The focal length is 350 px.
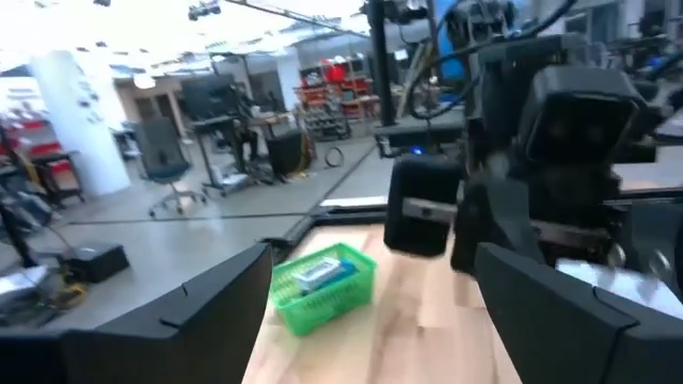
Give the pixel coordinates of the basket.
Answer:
[323, 287]

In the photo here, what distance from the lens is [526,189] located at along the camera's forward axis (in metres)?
0.177

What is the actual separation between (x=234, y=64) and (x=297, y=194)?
2.667 meters

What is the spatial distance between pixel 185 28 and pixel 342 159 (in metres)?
3.083

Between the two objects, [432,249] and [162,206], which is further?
[162,206]

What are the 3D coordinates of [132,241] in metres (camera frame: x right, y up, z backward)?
(-2.226, -0.490, -3.603)

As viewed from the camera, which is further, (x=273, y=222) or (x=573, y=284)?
(x=273, y=222)

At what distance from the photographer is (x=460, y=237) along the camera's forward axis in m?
0.194

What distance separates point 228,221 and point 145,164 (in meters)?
1.269

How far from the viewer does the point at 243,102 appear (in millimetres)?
4613

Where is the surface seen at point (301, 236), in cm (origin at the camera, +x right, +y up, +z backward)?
(-9.3, -8.9, -74.8)

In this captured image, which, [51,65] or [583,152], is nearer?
[583,152]

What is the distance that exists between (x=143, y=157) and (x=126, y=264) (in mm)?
1459

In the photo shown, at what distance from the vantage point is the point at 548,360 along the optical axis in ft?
0.246

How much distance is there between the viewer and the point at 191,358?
61 mm

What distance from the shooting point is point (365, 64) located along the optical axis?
5494 millimetres

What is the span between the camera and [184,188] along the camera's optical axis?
470.8cm

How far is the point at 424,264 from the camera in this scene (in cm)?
57.8
